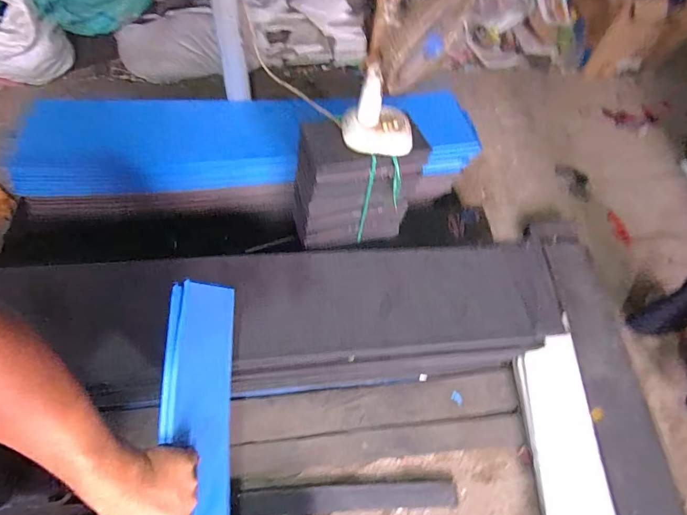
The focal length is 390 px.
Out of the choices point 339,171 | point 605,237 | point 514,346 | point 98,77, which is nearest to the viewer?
point 339,171

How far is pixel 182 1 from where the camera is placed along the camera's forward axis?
1.774 m

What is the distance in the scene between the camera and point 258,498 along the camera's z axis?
1026mm

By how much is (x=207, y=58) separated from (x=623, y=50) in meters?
2.013

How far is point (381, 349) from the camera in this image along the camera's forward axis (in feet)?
3.246

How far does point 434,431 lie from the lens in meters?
1.136

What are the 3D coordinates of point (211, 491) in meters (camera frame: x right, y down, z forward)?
(-0.204, 0.362, 0.602)

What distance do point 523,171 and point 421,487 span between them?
1.295 m

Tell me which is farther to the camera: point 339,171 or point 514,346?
point 514,346

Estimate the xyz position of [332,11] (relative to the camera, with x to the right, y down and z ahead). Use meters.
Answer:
(-0.049, -1.105, 1.786)

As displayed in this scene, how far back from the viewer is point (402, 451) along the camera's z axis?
1114 mm

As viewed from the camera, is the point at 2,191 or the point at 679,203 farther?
the point at 679,203

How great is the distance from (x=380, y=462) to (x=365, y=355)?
344mm

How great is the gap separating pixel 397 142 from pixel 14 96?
5.548 feet

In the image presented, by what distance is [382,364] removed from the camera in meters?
1.088

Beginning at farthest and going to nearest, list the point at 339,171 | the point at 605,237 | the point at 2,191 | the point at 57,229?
the point at 605,237
the point at 2,191
the point at 57,229
the point at 339,171

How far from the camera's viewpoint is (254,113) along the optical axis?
3.899 ft

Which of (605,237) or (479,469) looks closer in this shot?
(479,469)

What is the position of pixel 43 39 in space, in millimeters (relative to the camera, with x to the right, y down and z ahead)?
(-1151, -837, 1525)

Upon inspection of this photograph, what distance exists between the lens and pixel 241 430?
110.0 centimetres

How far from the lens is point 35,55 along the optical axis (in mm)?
1535

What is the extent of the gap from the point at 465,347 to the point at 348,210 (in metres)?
0.470

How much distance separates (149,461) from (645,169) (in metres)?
2.084
